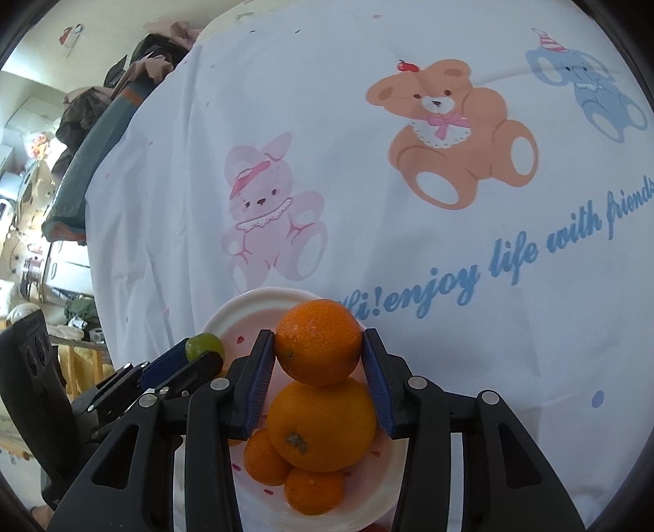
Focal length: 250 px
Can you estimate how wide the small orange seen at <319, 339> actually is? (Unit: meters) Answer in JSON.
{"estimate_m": 0.040}

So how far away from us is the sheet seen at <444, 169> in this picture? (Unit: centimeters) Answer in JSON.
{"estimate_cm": 13.2}

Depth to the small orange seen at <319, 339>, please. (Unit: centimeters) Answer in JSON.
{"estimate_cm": 10.7}

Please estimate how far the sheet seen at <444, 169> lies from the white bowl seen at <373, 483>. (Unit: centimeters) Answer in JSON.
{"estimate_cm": 20.1}

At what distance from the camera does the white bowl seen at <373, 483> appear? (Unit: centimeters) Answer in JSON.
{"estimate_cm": 11.4}

